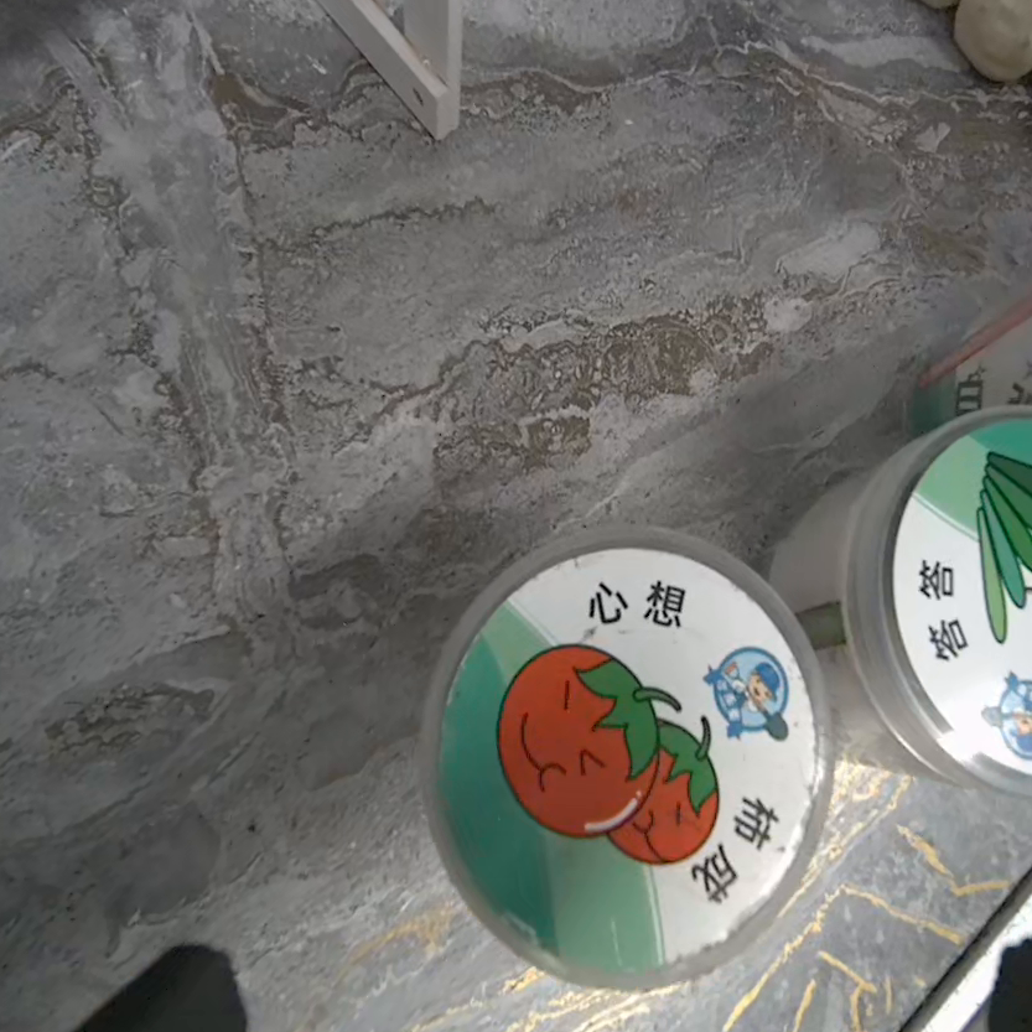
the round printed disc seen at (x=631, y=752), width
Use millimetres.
76 mm
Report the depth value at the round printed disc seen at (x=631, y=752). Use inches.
6.4 in
